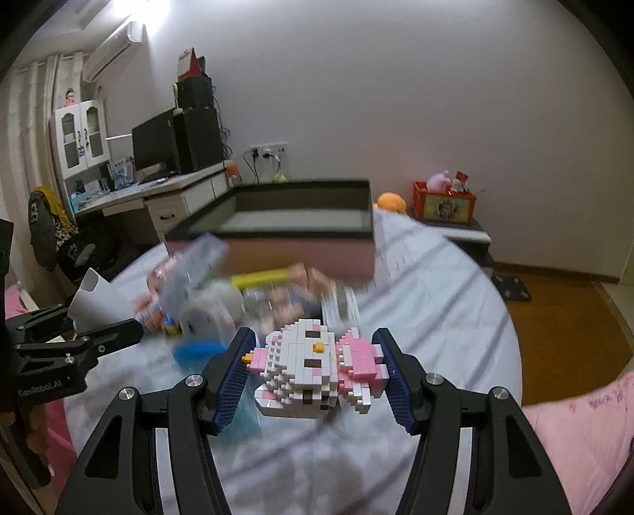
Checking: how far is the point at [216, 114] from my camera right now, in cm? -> approximately 115.0 centimeters
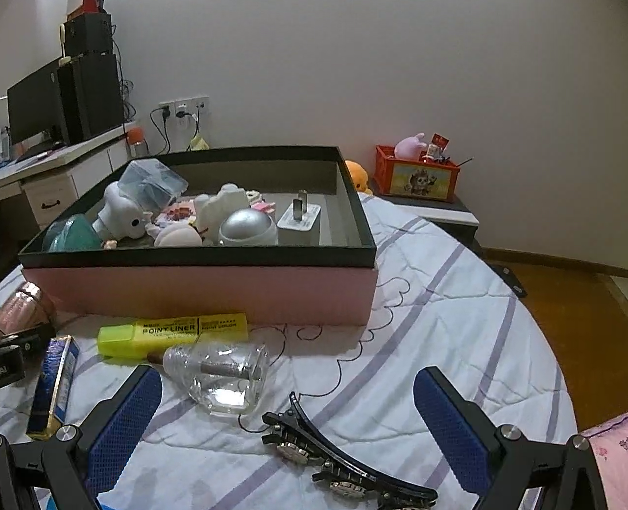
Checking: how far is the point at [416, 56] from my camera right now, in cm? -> approximately 102.1 centimeters
